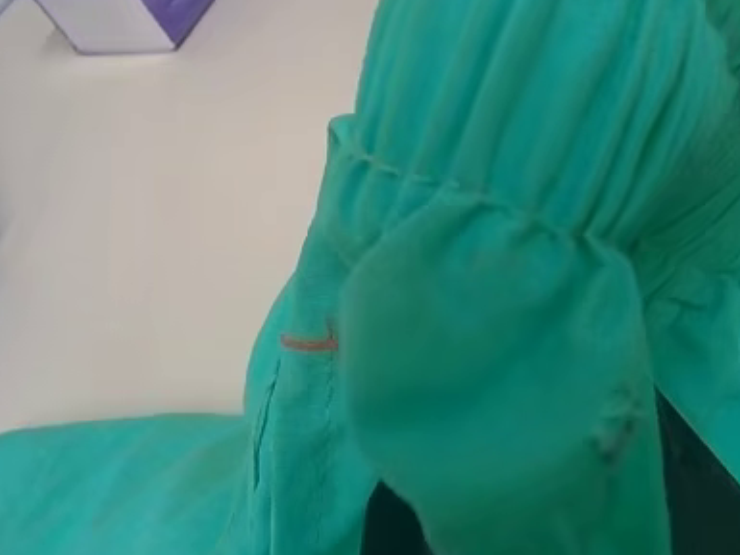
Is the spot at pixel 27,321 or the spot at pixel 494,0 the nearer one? spot at pixel 494,0
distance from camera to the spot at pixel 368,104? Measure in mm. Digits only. 69
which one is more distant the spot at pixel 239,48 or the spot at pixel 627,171 spot at pixel 239,48
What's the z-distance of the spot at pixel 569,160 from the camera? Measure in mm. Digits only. 64
